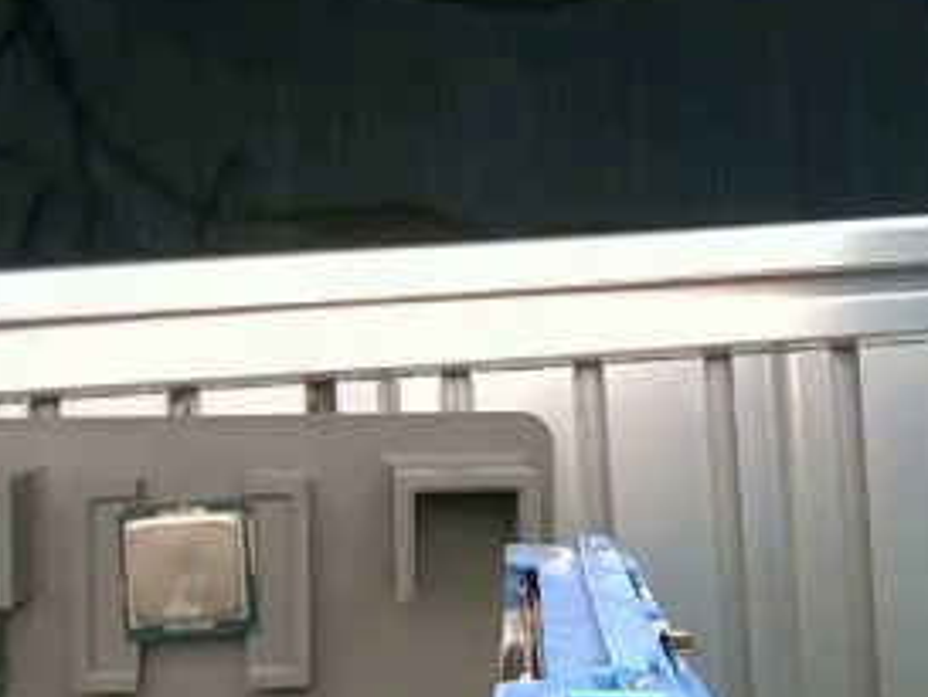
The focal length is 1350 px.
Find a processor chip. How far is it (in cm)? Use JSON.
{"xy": [181, 569], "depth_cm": 37.4}
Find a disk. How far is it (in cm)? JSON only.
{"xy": [603, 661], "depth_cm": 16.0}
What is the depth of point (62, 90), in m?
1.201
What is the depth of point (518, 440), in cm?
40.0
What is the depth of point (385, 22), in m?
1.233
